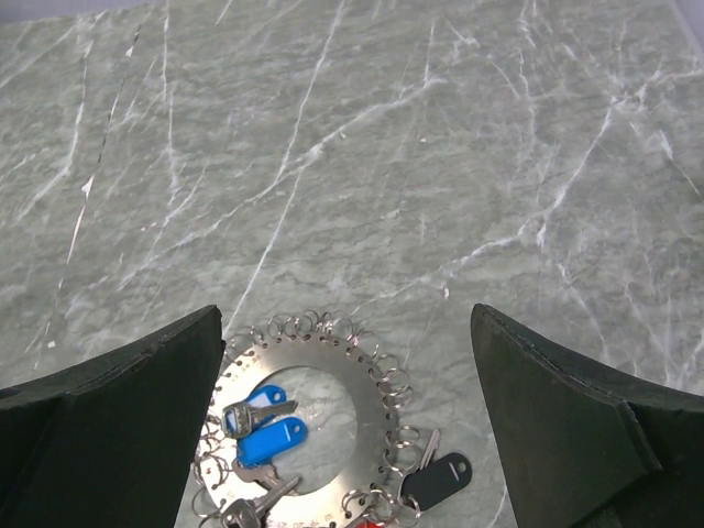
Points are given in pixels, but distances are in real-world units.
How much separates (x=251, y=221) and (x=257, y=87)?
0.169 meters

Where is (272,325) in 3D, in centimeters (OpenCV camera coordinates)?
(-7.0, 5.0, 34.3)

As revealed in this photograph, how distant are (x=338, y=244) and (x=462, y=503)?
0.690 feet

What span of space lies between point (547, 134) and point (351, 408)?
29.4 centimetres

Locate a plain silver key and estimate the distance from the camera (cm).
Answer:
(259,416), 31.0 cm

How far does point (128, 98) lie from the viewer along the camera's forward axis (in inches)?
18.89

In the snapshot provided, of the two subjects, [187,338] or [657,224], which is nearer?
[187,338]

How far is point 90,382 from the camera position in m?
0.083

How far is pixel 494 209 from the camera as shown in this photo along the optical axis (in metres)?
0.364

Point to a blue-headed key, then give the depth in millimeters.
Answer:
(272,443), 295 millimeters

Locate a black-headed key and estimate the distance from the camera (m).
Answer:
[439, 479], 0.275 m

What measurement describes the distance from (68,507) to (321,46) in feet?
1.615

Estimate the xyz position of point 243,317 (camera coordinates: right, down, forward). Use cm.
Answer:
(-9.4, 4.5, 34.9)

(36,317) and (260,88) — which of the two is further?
(260,88)

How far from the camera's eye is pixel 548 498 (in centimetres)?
9.0

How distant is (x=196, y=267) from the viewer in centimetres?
37.4

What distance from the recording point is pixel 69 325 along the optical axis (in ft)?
1.198

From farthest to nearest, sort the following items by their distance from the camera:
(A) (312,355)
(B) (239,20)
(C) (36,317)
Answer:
(B) (239,20) → (C) (36,317) → (A) (312,355)

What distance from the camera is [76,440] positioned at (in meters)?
0.074

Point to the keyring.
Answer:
[369, 402]

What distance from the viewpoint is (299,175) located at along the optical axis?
404 millimetres
